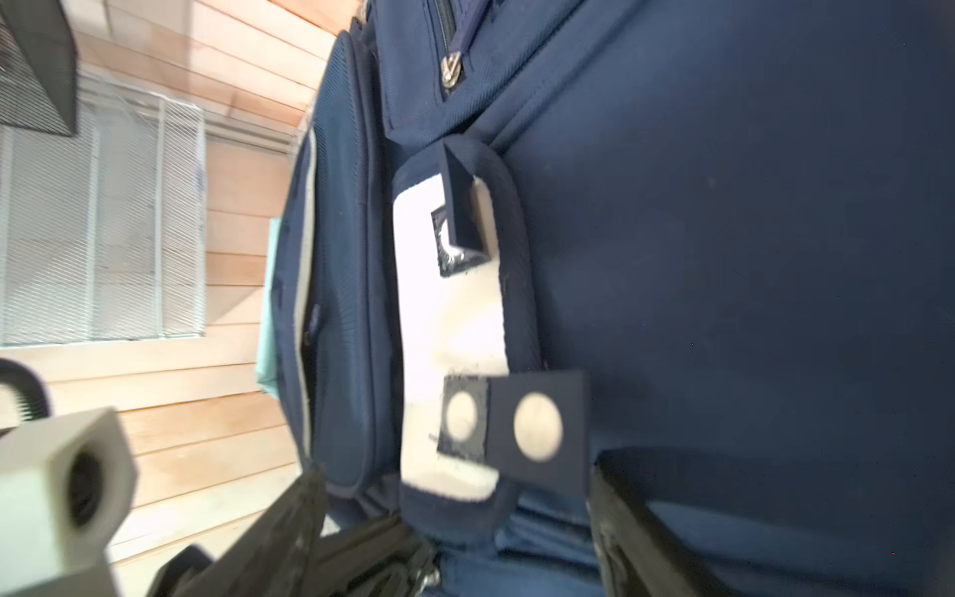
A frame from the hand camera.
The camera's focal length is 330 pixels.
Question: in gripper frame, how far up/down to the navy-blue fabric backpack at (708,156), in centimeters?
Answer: Up: 8.0 cm

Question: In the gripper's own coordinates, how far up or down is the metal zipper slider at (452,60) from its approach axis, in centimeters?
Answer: Up: 10.4 cm

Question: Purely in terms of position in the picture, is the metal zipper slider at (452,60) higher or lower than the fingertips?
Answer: Higher

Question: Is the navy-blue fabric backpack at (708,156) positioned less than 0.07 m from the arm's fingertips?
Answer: Nope

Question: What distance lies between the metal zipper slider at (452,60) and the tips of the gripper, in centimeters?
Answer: About 13.8 cm

